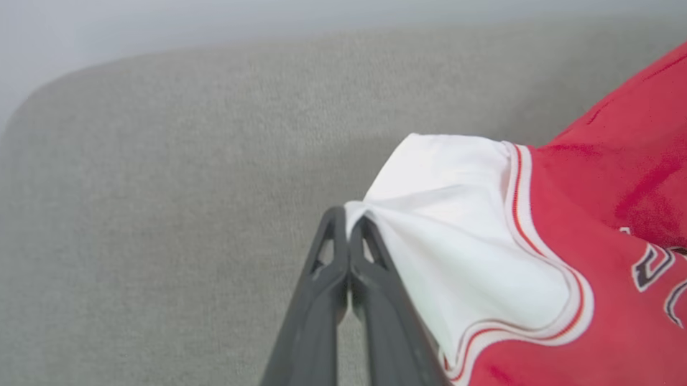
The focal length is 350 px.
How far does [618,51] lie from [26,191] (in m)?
0.58

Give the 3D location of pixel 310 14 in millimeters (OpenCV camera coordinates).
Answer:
(-42, -224, 424)

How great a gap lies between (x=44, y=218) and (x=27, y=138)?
8.7 centimetres

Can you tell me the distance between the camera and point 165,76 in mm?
324

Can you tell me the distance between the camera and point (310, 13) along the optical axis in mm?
422

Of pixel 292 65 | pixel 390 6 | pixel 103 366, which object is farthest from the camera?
pixel 390 6

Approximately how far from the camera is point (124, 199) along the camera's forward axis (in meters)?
0.28

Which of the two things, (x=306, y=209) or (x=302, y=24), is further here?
(x=302, y=24)

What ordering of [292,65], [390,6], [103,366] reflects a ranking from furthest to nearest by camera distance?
[390,6] > [292,65] > [103,366]

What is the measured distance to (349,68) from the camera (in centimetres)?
32.9

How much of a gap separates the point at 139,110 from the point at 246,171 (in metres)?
0.12

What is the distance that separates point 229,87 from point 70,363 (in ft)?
0.79

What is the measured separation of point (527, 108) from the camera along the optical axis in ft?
1.04

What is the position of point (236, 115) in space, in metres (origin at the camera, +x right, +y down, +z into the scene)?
(-0.095, -0.069, 0.308)

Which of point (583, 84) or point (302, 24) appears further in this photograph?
point (302, 24)

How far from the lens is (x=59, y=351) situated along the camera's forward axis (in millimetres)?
246

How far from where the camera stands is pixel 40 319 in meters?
0.25

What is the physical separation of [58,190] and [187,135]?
0.11 metres

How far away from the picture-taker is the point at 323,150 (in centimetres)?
29.5

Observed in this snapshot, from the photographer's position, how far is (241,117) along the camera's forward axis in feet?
1.00

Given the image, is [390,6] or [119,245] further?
[390,6]

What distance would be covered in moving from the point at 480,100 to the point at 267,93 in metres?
0.20

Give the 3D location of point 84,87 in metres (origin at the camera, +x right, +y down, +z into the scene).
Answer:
(-0.245, -0.099, 0.321)
